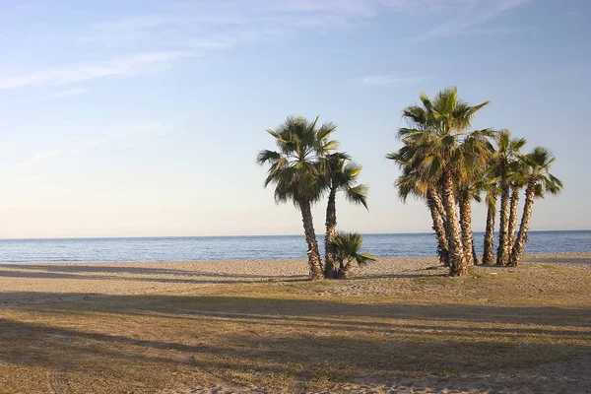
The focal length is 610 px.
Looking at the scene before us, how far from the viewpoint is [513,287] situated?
2186cm

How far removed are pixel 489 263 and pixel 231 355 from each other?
23045 millimetres

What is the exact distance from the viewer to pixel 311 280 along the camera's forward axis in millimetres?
26172

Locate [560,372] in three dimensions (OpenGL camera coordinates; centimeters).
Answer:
(382, -253, -881)

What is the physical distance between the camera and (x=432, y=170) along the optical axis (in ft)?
74.9

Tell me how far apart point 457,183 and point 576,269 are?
11.4 meters

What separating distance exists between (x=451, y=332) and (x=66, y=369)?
7334 mm

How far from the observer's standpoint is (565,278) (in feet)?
79.9

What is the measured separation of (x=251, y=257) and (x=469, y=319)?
56022 millimetres

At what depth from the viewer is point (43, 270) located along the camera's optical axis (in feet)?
137

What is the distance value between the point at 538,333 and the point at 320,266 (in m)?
15.0

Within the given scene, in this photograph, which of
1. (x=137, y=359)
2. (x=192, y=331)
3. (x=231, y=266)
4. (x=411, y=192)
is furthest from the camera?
(x=231, y=266)

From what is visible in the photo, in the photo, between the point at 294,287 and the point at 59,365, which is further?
the point at 294,287

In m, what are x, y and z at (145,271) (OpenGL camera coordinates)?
(-9.81, -4.86, -40.00)

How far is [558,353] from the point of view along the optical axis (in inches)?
399

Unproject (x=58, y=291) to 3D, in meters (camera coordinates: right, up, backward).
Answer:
(-10.21, -4.06, -26.41)

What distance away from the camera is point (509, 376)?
8.68m

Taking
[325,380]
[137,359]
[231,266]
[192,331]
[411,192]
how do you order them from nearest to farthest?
[325,380] < [137,359] < [192,331] < [411,192] < [231,266]

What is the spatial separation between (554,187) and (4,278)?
29.9 meters

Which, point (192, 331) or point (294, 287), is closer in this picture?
point (192, 331)

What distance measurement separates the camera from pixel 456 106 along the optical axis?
77.6 ft

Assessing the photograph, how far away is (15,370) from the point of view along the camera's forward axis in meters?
9.75

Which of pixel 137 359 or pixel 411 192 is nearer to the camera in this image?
pixel 137 359
